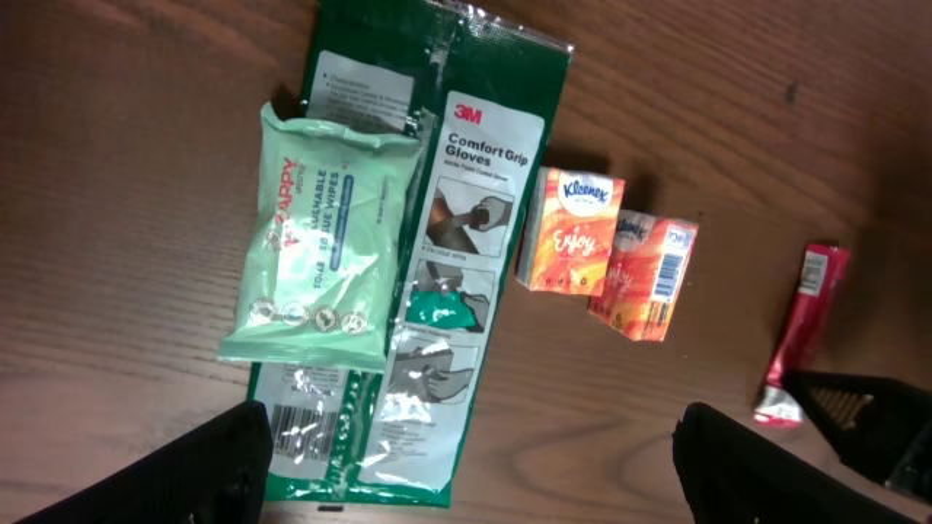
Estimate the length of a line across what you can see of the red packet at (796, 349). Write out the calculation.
Real span ≈ 16.1 cm
Edge pixels: (775, 426), (826, 247)
Apparent span = √((826 - 775)² + (426 - 247)²) = 186 px
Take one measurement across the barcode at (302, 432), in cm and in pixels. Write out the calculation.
Real span ≈ 2.9 cm
Edge pixels: (300, 456), (305, 409)
Apparent span = √((305 - 300)² + (456 - 409)²) = 47 px
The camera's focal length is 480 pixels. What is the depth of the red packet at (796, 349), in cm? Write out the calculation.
Distance from the camera = focal length × real span / apparent span = 480 × 16.1 / 186 = 41.5 cm
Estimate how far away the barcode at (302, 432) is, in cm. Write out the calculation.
Distance from the camera = focal length × real span / apparent span = 480 × 2.9 / 47 = 29.6 cm
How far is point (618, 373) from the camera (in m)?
0.349
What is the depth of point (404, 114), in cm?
25.2
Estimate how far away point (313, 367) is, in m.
0.269
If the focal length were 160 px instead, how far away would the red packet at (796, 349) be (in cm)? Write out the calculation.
Distance from the camera = focal length × real span / apparent span = 160 × 16.1 / 186 = 13.8 cm
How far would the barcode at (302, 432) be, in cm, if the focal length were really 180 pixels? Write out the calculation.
Distance from the camera = focal length × real span / apparent span = 180 × 2.9 / 47 = 11.1 cm
